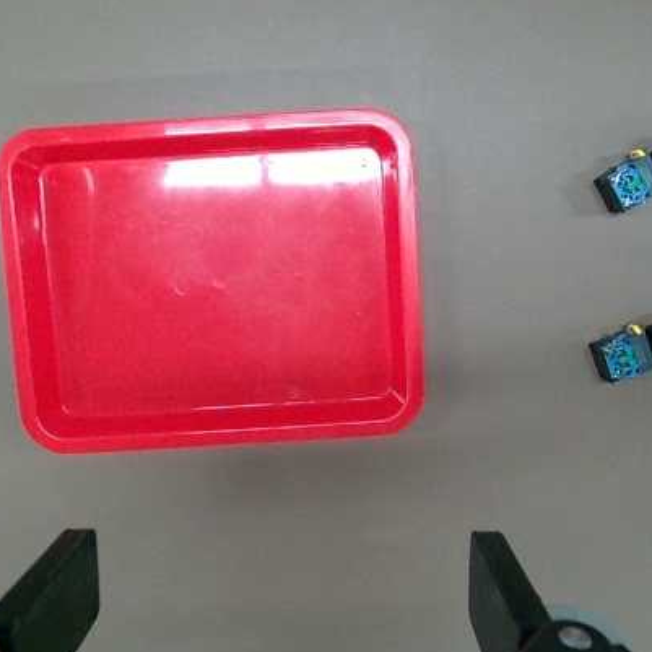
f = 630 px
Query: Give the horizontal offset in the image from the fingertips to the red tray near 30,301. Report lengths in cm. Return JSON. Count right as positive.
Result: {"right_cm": -23.3}
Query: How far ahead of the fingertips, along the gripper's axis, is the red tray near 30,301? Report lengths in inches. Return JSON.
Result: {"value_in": 14.0}
